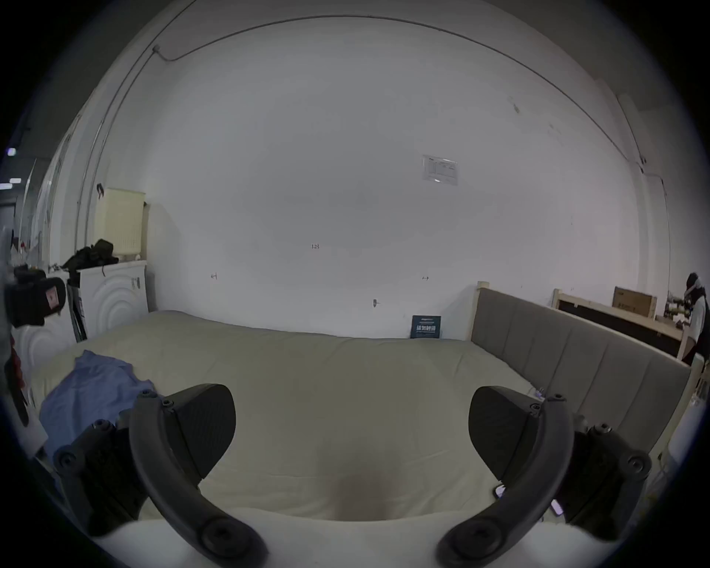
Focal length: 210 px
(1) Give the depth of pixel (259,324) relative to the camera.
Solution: 111.6 centimeters
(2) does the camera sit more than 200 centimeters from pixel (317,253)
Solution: no
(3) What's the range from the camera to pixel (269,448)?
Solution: 34.7 centimeters
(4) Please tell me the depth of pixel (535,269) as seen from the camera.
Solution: 109.6 centimeters
